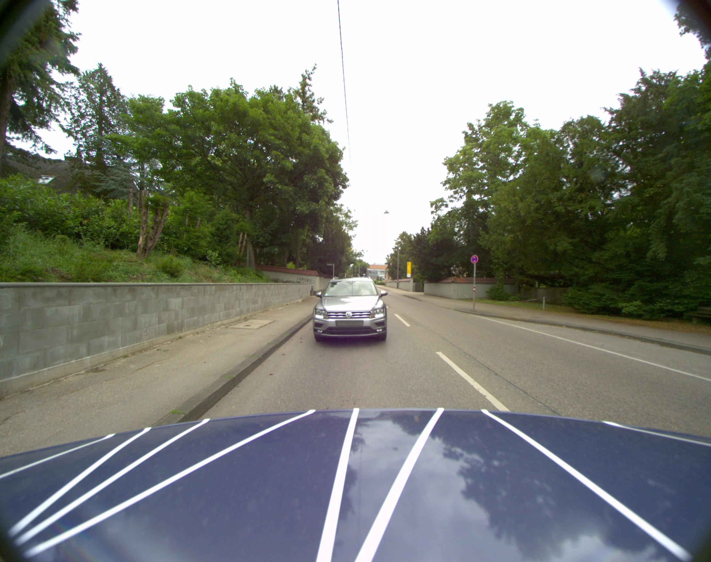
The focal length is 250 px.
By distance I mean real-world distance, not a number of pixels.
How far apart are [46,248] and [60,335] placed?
4185 mm

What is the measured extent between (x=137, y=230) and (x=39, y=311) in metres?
6.81

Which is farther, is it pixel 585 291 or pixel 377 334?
pixel 585 291

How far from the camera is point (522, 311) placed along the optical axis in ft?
45.9

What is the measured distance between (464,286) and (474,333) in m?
15.7

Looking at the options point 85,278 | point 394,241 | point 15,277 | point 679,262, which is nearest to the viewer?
point 15,277

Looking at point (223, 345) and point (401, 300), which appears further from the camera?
point (401, 300)

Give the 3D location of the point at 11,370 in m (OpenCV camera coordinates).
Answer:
(-3.93, 0.98, 2.84)

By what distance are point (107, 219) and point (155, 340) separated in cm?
551

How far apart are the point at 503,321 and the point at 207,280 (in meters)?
12.4

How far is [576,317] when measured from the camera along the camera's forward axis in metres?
12.0

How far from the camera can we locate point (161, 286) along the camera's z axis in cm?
643

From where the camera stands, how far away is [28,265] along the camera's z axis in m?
4.54

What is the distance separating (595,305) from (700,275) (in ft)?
10.7

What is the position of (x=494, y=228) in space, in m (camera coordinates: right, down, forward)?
(7.25, -2.93, 13.19)

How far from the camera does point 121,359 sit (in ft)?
13.6

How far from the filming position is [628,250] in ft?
34.9

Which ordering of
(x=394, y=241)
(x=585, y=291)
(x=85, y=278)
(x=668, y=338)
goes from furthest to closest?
1. (x=394, y=241)
2. (x=585, y=291)
3. (x=668, y=338)
4. (x=85, y=278)

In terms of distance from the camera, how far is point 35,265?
450 cm

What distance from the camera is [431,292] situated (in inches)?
1127

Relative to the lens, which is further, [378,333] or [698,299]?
[698,299]

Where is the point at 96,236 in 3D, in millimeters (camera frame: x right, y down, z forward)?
(-7394, -1342, 7093)

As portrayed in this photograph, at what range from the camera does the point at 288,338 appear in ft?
22.1
